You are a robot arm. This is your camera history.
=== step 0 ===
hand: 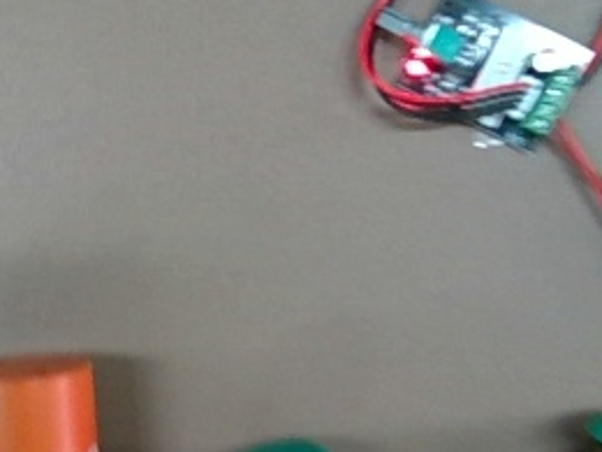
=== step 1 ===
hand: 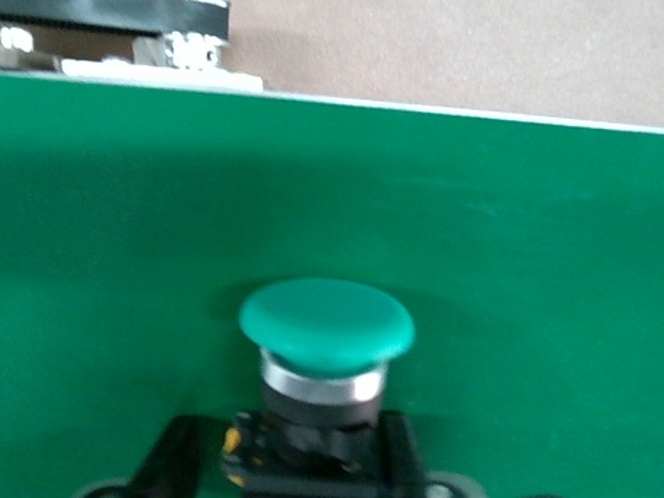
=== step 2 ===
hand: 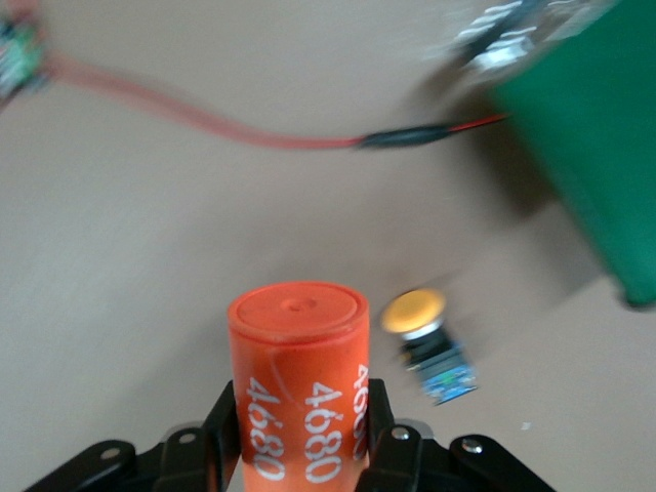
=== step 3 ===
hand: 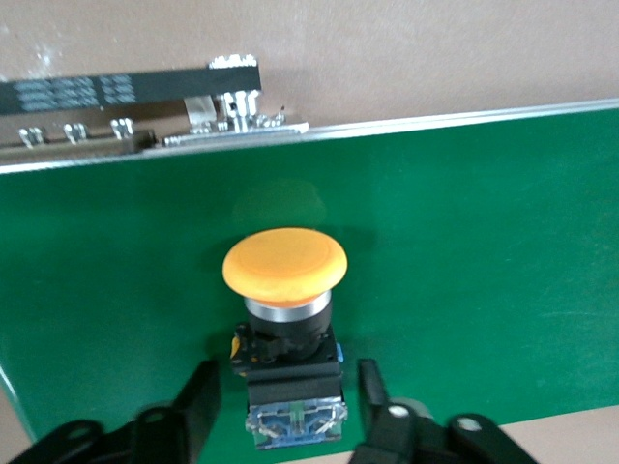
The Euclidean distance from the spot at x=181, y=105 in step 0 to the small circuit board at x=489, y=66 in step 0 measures 10 cm.
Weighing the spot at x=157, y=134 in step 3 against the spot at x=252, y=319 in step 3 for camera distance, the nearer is the spot at x=252, y=319 in step 3.
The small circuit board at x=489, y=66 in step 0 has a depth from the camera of 30 cm.
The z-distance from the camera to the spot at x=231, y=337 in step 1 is 14 cm.
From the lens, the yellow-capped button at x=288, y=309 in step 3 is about 12 cm away.
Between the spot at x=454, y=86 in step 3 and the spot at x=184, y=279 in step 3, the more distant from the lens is the spot at x=454, y=86 in step 3.
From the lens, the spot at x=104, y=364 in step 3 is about 15 cm away.
